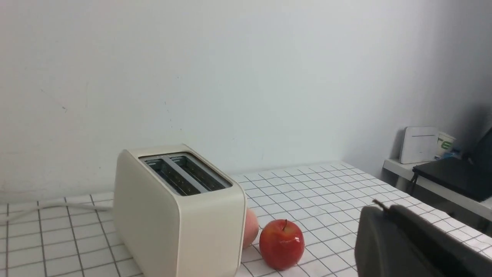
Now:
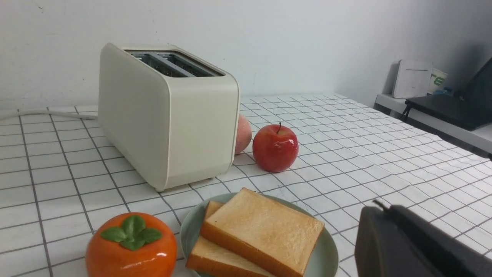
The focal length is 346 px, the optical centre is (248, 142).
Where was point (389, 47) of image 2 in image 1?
[394, 116]
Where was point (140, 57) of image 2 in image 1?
[154, 162]
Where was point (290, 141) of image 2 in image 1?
[296, 238]
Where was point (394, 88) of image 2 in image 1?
[402, 154]
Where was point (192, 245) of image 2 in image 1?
out of view
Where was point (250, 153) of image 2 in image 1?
[257, 245]
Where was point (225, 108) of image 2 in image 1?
[232, 219]
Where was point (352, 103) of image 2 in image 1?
[359, 174]
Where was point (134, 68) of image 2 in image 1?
[147, 182]
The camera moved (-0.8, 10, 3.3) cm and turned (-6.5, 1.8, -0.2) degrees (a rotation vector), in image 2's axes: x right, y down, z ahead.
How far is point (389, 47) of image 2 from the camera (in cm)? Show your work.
Same point in image 1: (394, 116)
Lens distortion: small
Without the rotation = (394, 116) rotated by (6.5, -1.8, 0.2) degrees = (384, 77)
Parallax in y = 77 - 47 = 30 px
Pixels from centre = 77 - 142 = -65 px
Depth = (focal length * move down - pixels from centre * move ahead) / parallax = (346 * 10 - (-65) * 3.3) / 30 = (3460 - (-214.5)) / 30 = 3674.5 / 30 = 122.5 cm
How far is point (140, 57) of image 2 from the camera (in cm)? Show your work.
Same point in image 1: (154, 162)
Lens distortion: small
Without the rotation = (154, 162) rotated by (6.5, -1.8, 0.2) degrees = (142, 122)
Parallax in y = 122 - 57 = 65 px
Pixels from centre = 122 - 142 = -20 px
Depth = (focal length * move down - pixels from centre * move ahead) / parallax = (346 * 10 - (-20) * 3.3) / 65 = (3460 - (-66)) / 65 = 3526 / 65 = 54.2 cm
